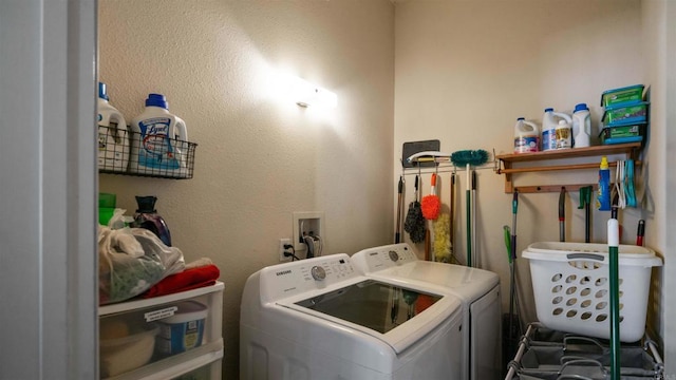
From the image, the width of the white laundry basket at (589,287) is estimated at 1.7 ft.
The real-world distance between the folded towel at (185,281) and the white laundry basket at (589,287) is approximately 5.3 ft.
Of the folded towel at (185,281) and the broom at (467,163), the one farther from the camera is the broom.
Comparing how far the hanging cleaning tool at (510,291) and the white laundry basket at (589,287) are from the camera, the nearer is the white laundry basket.
